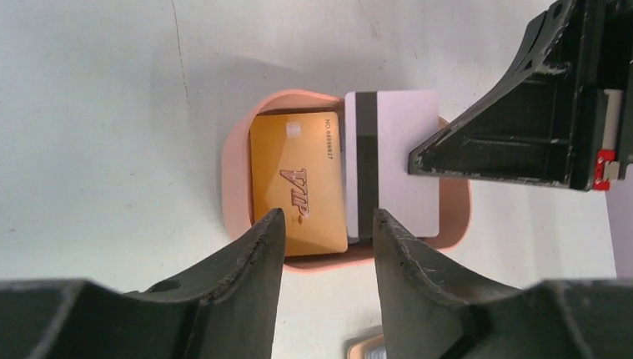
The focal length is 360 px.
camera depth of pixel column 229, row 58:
9 inches
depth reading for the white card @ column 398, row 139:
8 inches
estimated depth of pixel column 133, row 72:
8 inches
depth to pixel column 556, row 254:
17 inches
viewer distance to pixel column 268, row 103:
8 inches
